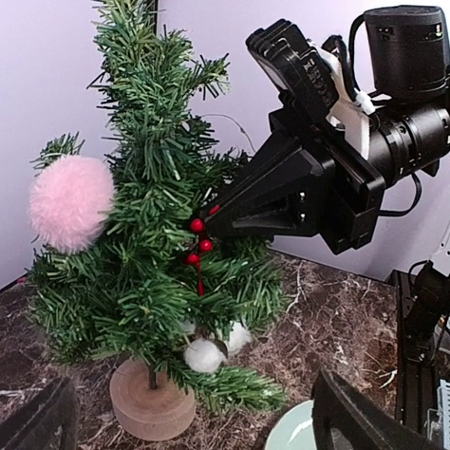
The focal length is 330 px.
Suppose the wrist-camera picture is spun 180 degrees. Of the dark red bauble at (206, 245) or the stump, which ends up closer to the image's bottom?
the dark red bauble
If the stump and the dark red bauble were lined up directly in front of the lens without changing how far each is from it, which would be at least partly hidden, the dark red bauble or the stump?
the stump
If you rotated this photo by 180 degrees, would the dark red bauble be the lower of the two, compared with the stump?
yes
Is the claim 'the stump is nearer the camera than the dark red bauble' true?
no
